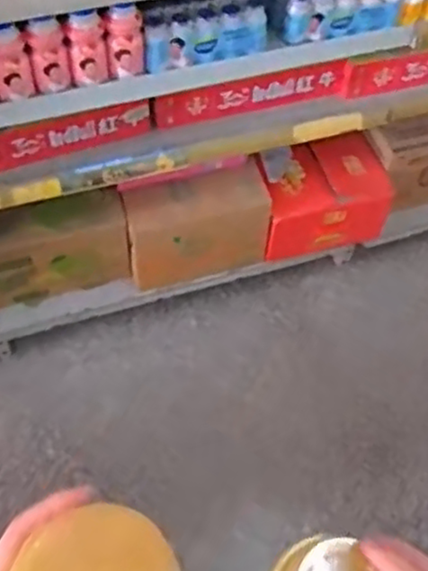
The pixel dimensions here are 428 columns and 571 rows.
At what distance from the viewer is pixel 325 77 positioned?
4.490 feet

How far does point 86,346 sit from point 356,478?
2.190 feet

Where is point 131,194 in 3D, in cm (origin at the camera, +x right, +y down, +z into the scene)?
(-17.1, -19.1, 142.3)

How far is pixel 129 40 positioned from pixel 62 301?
669 millimetres

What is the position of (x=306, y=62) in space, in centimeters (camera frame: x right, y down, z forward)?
(17.2, -41.8, 126.5)

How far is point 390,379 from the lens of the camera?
1644mm

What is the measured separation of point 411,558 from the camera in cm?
36.0

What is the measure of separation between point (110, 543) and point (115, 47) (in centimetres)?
88.6

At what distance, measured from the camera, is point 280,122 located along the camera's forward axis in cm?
140.2

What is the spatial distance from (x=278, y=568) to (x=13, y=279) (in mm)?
1221

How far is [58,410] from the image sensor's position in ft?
5.258

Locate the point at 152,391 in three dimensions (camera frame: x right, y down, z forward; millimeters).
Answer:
(-144, 239, 1639)

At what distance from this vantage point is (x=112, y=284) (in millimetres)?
1528

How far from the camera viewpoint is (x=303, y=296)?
1718 mm

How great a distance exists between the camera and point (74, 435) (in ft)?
5.286

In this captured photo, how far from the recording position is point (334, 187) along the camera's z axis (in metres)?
1.598

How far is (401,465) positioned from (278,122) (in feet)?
2.596
